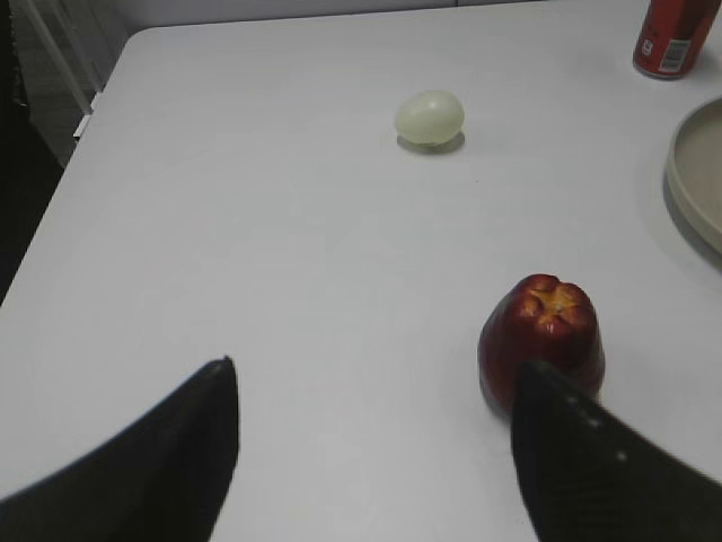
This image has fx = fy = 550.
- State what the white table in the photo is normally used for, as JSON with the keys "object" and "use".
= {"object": "white table", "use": "holding objects on a flat surface"}
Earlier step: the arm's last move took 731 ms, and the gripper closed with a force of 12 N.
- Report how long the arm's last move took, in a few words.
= It took 731 ms.
- Are the camera and the apple at (542, 340) separated by more than 10cm?
= yes
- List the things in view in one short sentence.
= A dark red apple-like fruit, a pale green egg-shaped object, part of a red can, part of a round beige dish and two dark gripper fingers are in view around a white table.
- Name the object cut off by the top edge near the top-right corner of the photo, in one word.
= Can
- Which of the surface at (381, 64) and the surface at (496, 267) is the camera farther from?
= surface at (381, 64)
